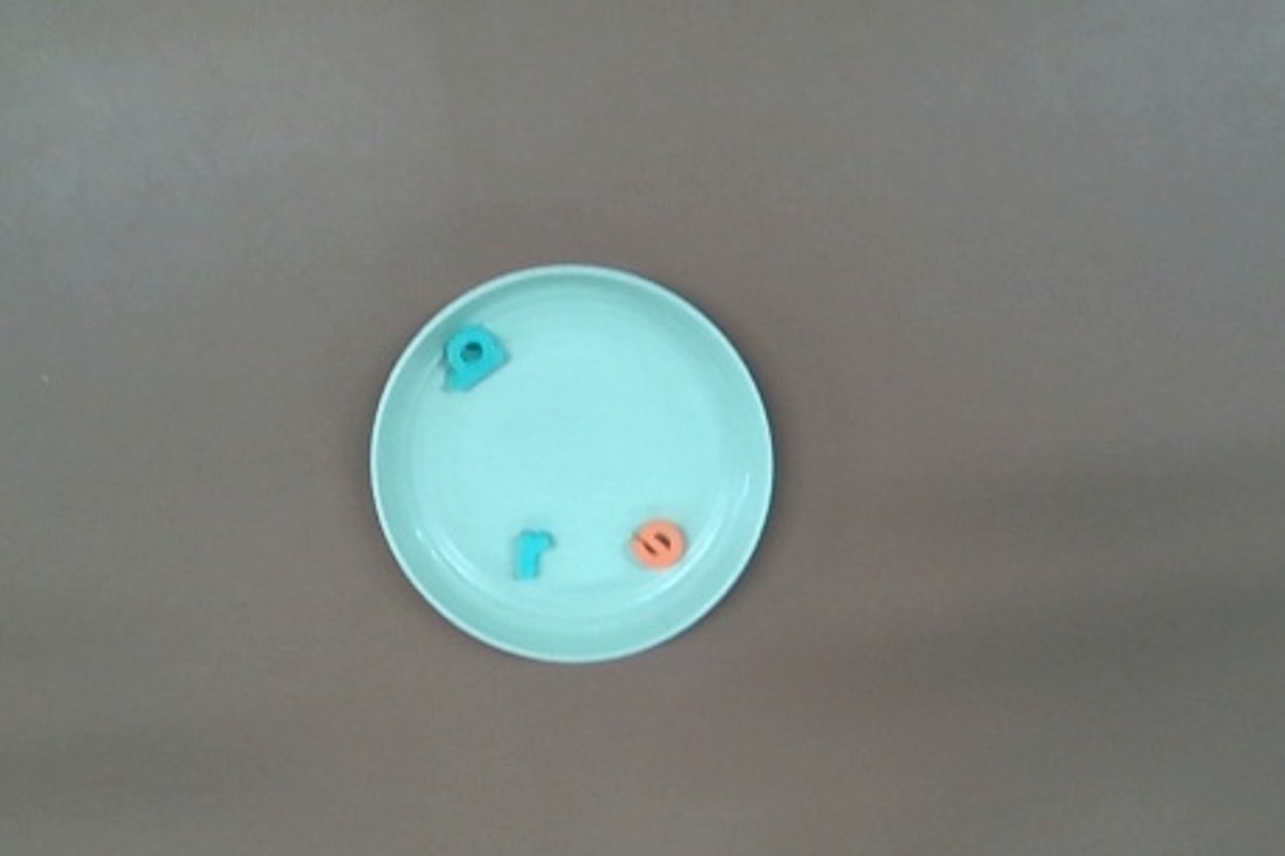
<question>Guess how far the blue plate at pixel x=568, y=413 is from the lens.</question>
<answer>The blue plate at pixel x=568, y=413 is at a depth of 21.7 in.</answer>
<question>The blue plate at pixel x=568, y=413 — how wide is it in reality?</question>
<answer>The true width of the blue plate at pixel x=568, y=413 is 7.8 in.</answer>
